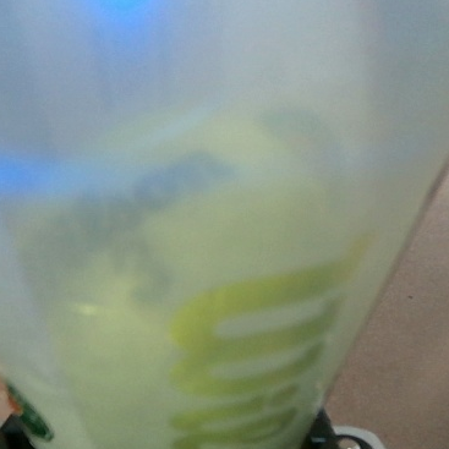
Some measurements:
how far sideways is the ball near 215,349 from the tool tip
Right: 1.3 cm
